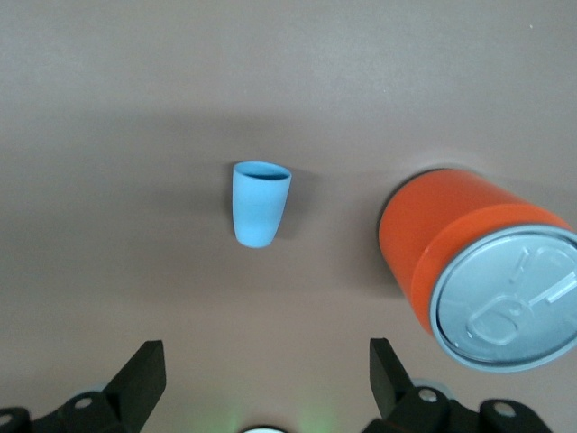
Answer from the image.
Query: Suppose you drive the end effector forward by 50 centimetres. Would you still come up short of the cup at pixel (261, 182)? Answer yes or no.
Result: no
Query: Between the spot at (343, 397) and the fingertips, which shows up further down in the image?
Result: the spot at (343, 397)
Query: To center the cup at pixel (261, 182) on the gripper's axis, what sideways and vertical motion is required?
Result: left by 2.2 centimetres; up by 7.2 centimetres
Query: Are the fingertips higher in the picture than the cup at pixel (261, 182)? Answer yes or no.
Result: no
